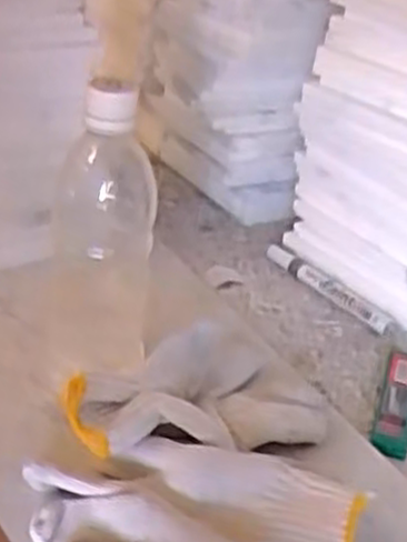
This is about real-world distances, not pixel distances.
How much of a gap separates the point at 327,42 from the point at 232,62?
10.1cm

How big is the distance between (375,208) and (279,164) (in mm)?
158

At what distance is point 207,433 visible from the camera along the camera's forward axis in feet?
1.677

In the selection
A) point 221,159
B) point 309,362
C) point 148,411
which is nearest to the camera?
point 148,411

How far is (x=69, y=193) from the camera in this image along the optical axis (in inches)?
22.30

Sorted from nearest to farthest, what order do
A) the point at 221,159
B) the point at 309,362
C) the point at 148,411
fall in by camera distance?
the point at 148,411 < the point at 309,362 < the point at 221,159

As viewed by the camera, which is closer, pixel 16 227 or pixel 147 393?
pixel 147 393

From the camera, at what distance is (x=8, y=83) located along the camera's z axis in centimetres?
66.7

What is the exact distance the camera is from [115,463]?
1.641 ft

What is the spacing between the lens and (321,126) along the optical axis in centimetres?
74.3

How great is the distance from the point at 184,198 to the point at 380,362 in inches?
13.08

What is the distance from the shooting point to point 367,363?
66.5 centimetres

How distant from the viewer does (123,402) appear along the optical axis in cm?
51.6

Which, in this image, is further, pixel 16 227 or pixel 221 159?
pixel 221 159

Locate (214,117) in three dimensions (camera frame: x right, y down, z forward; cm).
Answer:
(0.8, -13.9, 80.9)

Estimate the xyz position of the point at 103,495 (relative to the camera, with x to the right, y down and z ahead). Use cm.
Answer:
(-5.6, 12.7, 47.4)

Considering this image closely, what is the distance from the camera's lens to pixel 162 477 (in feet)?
1.614

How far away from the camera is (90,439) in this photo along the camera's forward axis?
0.499 metres

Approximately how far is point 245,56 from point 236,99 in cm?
4.1

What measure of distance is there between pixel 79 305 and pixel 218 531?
206mm

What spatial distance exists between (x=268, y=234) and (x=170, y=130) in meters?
0.177

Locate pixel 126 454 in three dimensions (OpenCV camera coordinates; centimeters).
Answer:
(-4.6, 11.0, 50.4)
